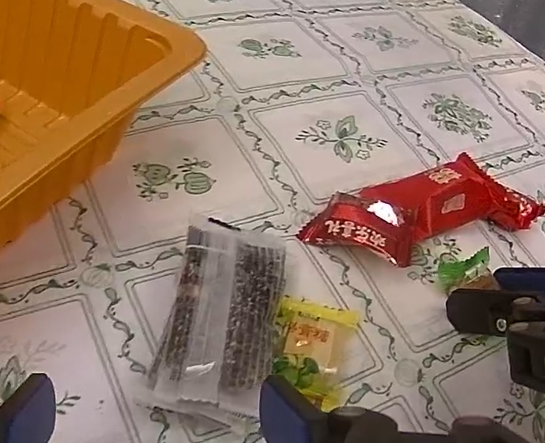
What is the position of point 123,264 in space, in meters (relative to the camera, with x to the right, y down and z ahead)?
(-0.062, 0.018, 0.234)

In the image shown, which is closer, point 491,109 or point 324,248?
point 324,248

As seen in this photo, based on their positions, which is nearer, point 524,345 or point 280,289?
point 524,345

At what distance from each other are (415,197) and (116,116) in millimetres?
143

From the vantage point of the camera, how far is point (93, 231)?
0.241 m

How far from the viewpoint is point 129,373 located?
202 millimetres

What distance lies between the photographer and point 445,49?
41.4cm

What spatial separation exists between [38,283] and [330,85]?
0.215 metres

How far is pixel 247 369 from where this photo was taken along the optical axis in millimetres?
193

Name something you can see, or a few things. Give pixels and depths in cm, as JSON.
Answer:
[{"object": "dark sesame packet", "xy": [224, 314], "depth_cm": 20.3}, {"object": "yellow candy", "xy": [308, 345], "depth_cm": 21.3}]

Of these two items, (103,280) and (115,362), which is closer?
(115,362)

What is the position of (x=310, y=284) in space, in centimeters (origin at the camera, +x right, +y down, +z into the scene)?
(1.7, 2.7, 24.6)

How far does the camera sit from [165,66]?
8.83 inches

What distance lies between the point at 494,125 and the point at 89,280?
11.11 inches

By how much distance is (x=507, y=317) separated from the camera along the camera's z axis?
0.699 feet

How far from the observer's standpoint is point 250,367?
0.193 metres

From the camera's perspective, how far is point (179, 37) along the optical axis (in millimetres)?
239

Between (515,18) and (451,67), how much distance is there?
793mm
